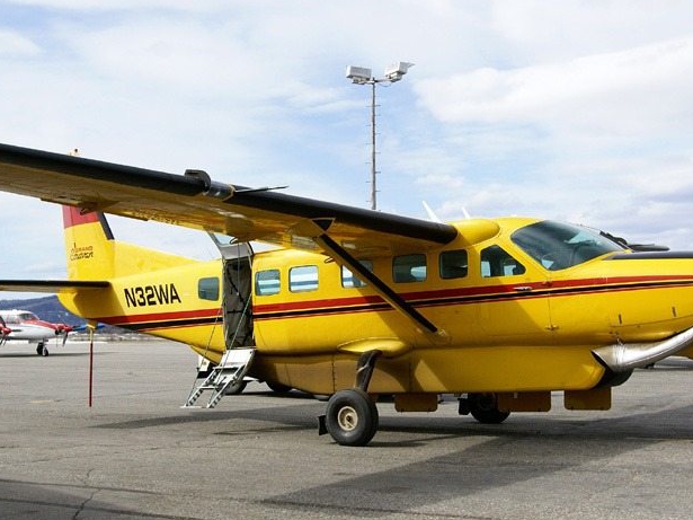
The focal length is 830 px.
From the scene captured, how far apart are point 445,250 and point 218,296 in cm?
463

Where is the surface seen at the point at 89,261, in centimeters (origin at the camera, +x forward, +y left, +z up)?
(1700, 525, -3)

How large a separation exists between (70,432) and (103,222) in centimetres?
543

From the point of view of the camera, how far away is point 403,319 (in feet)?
39.0

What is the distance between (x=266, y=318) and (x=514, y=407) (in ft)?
13.8

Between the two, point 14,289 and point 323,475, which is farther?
point 14,289

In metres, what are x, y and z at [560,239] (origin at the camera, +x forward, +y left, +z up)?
(11.07, -2.87, 0.27)

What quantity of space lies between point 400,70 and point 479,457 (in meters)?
20.5

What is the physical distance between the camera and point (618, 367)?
1033cm

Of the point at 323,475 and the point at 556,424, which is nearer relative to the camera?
the point at 323,475

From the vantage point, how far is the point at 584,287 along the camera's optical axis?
10.5 metres

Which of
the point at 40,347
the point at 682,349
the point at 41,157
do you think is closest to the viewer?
the point at 41,157

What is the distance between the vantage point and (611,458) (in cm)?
936

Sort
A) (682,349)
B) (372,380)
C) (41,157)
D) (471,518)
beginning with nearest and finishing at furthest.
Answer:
(471,518) → (41,157) → (682,349) → (372,380)

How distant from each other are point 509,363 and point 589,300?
55.0 inches

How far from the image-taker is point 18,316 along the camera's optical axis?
169 feet

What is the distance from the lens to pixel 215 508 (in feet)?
23.4

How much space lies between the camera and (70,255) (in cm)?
1746

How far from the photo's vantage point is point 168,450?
1080 cm

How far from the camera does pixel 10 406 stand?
1714 cm

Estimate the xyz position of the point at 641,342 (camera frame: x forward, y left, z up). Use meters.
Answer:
(10.28, -3.71, -1.03)

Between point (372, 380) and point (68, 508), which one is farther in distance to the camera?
point (372, 380)

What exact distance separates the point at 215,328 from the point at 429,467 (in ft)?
20.6
